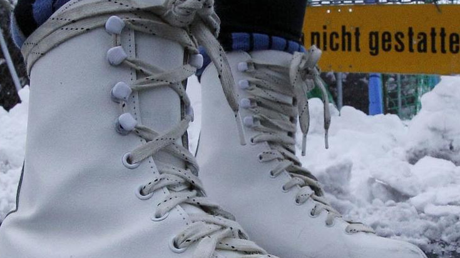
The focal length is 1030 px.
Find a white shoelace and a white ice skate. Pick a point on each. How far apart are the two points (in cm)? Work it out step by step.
White shoelace: at (281, 124), depth ≈ 82.5 cm
White ice skate: at (296, 190), depth ≈ 81.6 cm
Difference across the image ≈ 5.5 cm
Depth difference = 82.5 - 81.6 = 0.9 cm
Total distance = √(difference across the image² + depth difference²) = √(5.5² + 0.9²) = 5.6 cm
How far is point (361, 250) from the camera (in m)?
0.802
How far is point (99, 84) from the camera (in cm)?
60.7
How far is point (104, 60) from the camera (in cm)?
60.6
